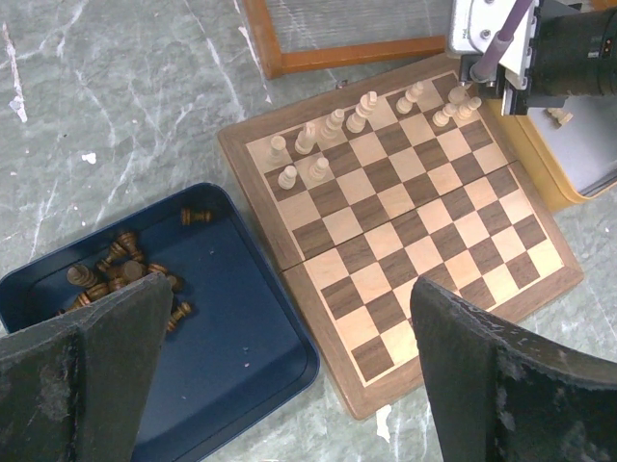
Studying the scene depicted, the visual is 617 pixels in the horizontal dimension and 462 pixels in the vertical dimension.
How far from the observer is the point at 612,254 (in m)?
0.481

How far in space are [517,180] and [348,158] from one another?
18.8 cm

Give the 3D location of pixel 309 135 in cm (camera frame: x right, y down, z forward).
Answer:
(0.1, -8.6, 37.4)

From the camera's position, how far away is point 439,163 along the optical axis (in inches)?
16.85

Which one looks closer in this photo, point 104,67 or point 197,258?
point 197,258

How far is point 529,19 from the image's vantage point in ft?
0.944

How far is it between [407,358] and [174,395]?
0.673ft

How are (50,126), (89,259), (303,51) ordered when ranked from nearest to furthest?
(89,259)
(50,126)
(303,51)

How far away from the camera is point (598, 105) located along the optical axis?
1.727ft

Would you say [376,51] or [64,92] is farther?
[376,51]

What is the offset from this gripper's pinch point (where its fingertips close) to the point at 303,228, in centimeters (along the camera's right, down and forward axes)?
(0.2, -2.1, 23.1)

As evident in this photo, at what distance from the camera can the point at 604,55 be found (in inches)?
10.66

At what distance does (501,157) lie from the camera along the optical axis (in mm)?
446

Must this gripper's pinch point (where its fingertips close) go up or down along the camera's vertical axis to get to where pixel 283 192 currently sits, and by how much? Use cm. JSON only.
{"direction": "up", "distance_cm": 5.4}

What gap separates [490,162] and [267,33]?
0.868ft

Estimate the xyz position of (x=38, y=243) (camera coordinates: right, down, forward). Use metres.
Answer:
(-0.232, 0.011, 0.352)

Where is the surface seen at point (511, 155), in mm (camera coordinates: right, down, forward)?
(220, -82, 450)

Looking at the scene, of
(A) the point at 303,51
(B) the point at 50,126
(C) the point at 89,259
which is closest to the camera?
(C) the point at 89,259

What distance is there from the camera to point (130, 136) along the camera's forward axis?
1.284 ft

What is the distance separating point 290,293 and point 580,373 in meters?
0.311

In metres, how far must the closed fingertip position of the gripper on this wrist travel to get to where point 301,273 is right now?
0.222

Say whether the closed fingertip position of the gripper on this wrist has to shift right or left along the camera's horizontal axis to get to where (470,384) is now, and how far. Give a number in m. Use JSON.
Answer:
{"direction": "right", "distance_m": 0.044}

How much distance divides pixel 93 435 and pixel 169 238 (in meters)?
0.292

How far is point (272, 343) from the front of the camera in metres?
0.371

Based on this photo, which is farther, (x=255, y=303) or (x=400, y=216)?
(x=400, y=216)

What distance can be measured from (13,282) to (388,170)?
13.00 inches

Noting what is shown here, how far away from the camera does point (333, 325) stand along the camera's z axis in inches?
14.40
